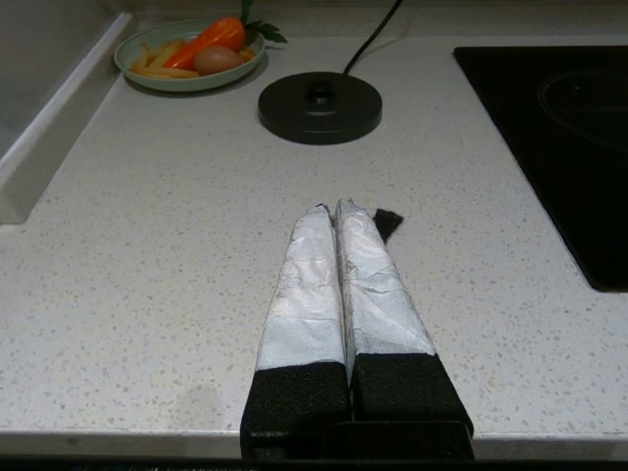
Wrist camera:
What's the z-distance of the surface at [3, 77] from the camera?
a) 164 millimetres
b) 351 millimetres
b
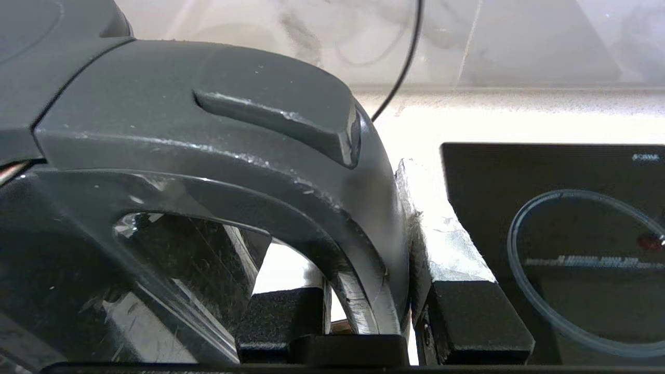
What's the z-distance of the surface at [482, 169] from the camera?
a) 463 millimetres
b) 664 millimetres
a
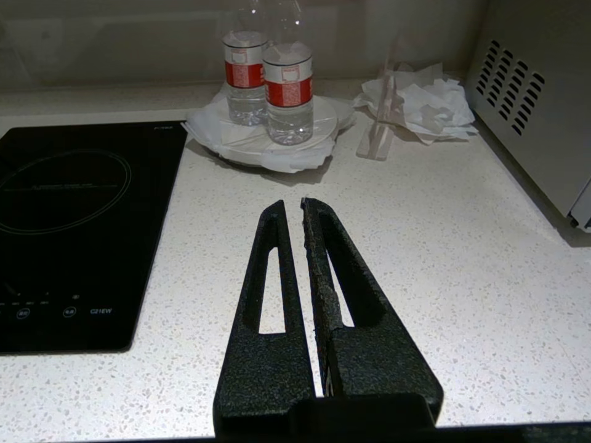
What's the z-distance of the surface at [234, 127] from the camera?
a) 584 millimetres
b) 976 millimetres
a
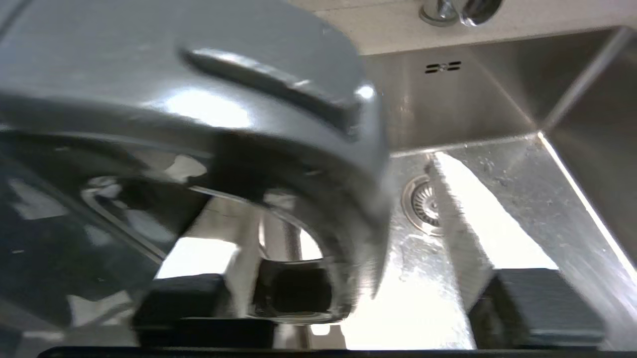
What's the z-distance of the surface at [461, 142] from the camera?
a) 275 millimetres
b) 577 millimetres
b
